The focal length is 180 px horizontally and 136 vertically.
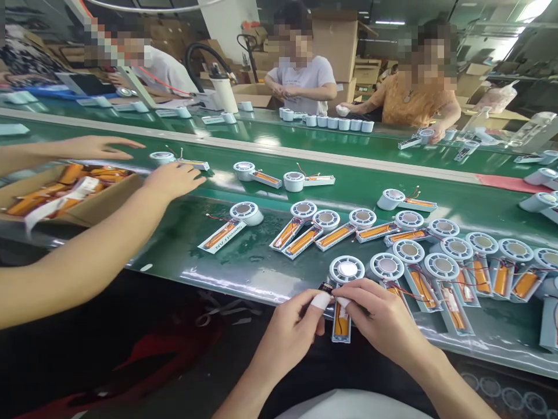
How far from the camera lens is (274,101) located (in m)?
1.468

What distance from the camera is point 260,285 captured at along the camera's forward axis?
1.165 feet

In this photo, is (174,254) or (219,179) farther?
(219,179)

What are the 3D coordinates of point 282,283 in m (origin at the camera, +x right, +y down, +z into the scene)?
(0.008, 0.181, 0.351)

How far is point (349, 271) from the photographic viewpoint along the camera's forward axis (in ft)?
0.935

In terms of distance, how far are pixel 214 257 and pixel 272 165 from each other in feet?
1.548

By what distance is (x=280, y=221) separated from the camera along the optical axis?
18.66 inches

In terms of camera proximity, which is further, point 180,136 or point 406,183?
point 180,136

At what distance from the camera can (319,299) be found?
0.808 ft

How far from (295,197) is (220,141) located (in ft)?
1.745

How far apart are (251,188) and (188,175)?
0.166m

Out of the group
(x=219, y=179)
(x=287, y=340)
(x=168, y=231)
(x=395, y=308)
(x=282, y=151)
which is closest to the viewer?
(x=395, y=308)

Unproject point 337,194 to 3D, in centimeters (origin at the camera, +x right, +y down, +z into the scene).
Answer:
(17.6, -6.3, 54.1)

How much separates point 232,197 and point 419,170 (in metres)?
0.621

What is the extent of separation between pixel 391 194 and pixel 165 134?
107.1 cm

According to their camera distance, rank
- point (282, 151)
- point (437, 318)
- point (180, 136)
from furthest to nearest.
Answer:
point (180, 136)
point (282, 151)
point (437, 318)

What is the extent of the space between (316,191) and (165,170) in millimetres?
389

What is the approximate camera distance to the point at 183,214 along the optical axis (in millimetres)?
555

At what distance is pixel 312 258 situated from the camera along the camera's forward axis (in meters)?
0.379

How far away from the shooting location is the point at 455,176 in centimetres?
51.7

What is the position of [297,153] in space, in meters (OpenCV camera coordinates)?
(0.070, -0.282, 0.710)

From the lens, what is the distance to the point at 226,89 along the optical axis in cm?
110.1

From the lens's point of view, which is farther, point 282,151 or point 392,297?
point 282,151
